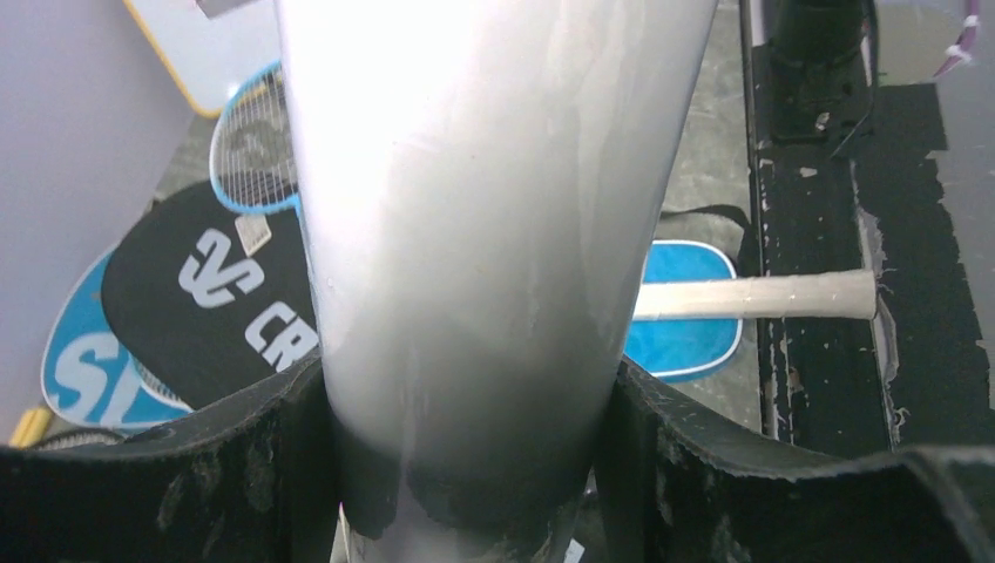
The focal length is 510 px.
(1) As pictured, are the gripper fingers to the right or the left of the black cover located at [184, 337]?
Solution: right
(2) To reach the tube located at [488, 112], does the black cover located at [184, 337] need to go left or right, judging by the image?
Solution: right
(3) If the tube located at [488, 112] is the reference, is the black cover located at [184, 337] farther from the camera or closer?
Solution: farther
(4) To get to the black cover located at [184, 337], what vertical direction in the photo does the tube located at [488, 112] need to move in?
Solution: down
